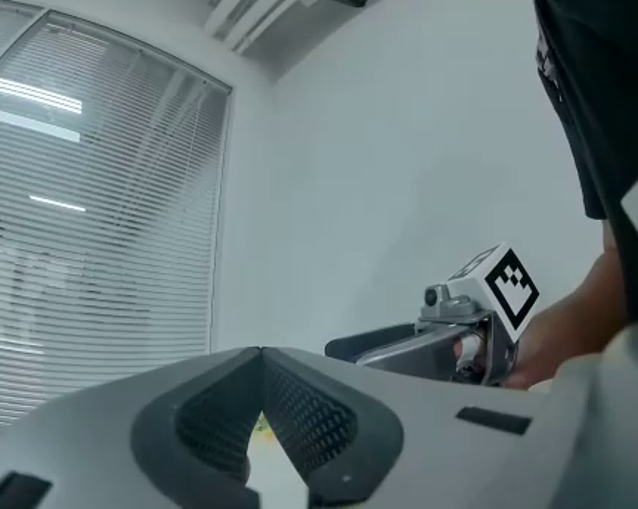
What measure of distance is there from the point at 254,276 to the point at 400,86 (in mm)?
1053

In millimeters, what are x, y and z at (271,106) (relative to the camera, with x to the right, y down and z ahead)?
(-289, -1005, 1301)

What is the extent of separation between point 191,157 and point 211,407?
1.067m

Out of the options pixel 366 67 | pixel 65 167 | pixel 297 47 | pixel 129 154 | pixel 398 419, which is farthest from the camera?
pixel 297 47

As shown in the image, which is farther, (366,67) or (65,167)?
(366,67)

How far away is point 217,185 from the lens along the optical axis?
938 millimetres

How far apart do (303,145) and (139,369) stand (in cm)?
120.2

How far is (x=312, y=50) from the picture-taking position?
1190 millimetres

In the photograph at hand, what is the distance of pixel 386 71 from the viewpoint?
0.849 m

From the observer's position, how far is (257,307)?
962 mm

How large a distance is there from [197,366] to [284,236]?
94.4 centimetres

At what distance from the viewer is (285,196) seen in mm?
1050

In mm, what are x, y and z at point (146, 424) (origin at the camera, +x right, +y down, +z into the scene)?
(-42, 47, 40)

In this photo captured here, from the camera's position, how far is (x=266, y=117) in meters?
1.246

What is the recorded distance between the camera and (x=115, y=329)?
20.55 inches

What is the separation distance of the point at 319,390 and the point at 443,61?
1.166 metres

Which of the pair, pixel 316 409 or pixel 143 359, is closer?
pixel 316 409

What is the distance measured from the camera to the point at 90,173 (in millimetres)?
495

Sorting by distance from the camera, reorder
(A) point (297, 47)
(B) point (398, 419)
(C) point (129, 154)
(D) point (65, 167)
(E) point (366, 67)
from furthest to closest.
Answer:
(A) point (297, 47) → (E) point (366, 67) → (C) point (129, 154) → (D) point (65, 167) → (B) point (398, 419)

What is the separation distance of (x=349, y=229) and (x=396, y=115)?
1.629 ft

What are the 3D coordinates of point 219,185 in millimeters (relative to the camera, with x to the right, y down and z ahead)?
(-458, -326, 934)

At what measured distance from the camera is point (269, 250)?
1073mm
